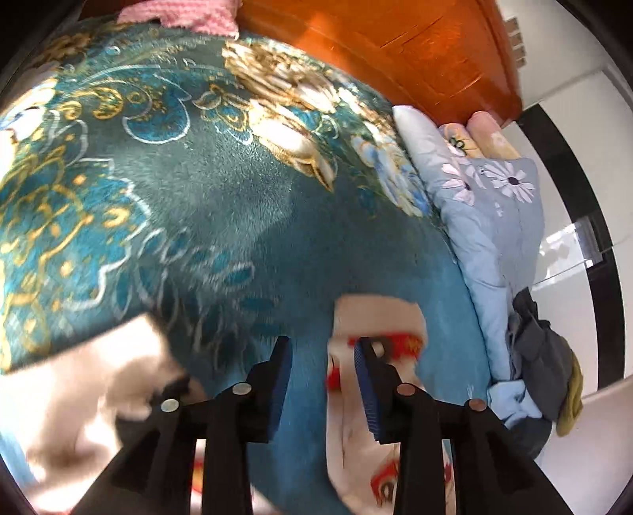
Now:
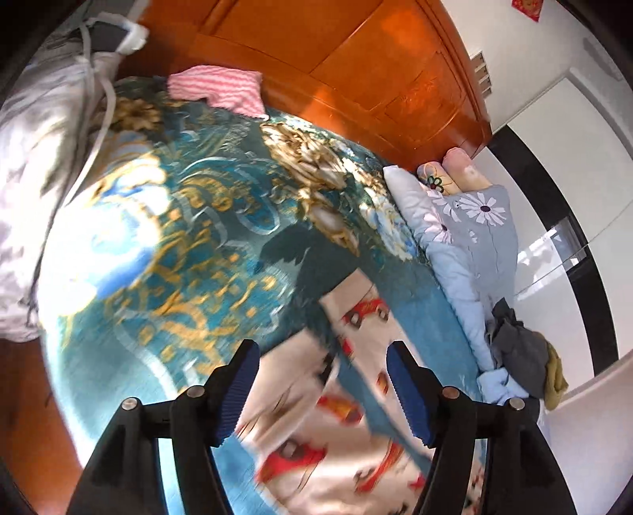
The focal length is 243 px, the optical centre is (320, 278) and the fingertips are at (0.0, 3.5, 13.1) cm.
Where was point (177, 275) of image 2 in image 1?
[2, 214]
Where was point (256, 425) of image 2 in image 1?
out of view
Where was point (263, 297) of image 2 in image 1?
[96, 241]
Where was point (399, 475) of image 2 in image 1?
out of view
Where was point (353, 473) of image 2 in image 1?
out of view
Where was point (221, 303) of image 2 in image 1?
[30, 250]
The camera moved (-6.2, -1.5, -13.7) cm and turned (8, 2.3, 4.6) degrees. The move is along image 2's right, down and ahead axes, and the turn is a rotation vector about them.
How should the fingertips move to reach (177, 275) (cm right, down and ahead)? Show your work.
Match in image 1: (2, 214)
Lens distortion: too large to triangulate
Estimated depth ~ 16.7 cm
Right of the camera ~ -11.2 cm
Down from the camera ~ -0.3 cm
From the fingertips = (right, down, depth) - fingertips = (-11.2, -0.3, 16.7) - (0.0, 3.5, 13.1) = (-11.2, -3.8, 3.6) cm
Between the fingers? no
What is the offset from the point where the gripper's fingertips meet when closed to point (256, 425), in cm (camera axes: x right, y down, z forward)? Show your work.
Match in image 1: out of view, so can't triangulate
Estimated depth ~ 14.5 cm
Right of the camera ~ -4.5 cm
Down from the camera ~ 10.3 cm
From the fingertips = (right, down, depth) - fingertips = (-4.5, 10.3, 14.5) - (0.0, 3.5, 13.1) = (-4.5, 6.8, 1.4) cm
Between the fingers? no
